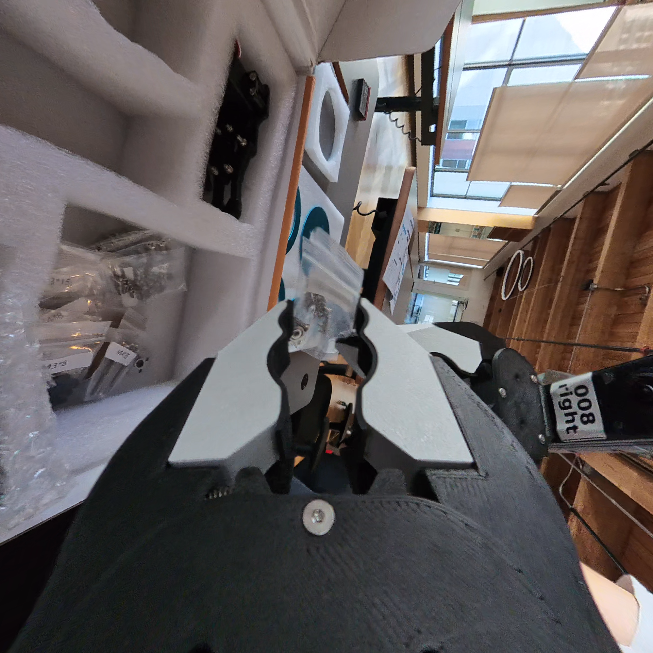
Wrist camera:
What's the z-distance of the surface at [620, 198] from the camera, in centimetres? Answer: Around 397.9 centimetres.
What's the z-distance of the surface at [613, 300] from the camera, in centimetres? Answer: Around 399.4 centimetres.
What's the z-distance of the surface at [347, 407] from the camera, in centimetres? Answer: Around 329.1 centimetres.
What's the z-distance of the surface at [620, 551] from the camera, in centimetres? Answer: Around 293.9 centimetres.
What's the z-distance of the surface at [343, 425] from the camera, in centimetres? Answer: Around 283.4 centimetres.
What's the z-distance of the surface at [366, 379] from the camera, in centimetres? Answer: Around 8.5 centimetres.
